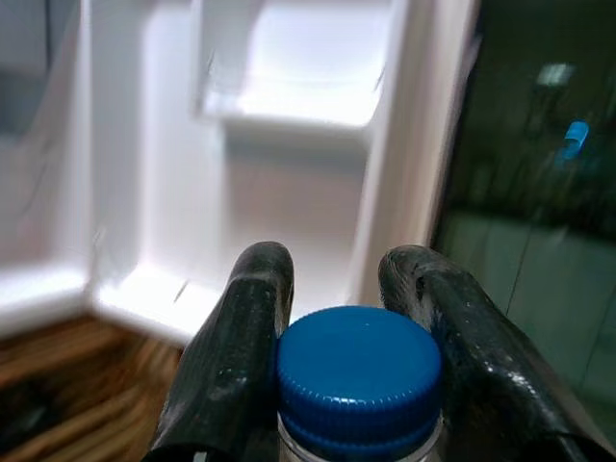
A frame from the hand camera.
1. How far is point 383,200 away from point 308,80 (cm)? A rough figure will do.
about 13 centimetres
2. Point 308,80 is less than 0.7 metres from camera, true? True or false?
true
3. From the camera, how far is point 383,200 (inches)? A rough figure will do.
about 12 inches
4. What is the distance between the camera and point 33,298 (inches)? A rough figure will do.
about 19 inches
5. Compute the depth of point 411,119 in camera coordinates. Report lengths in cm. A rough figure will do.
about 29 centimetres
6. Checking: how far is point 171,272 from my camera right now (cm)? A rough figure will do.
about 46 centimetres
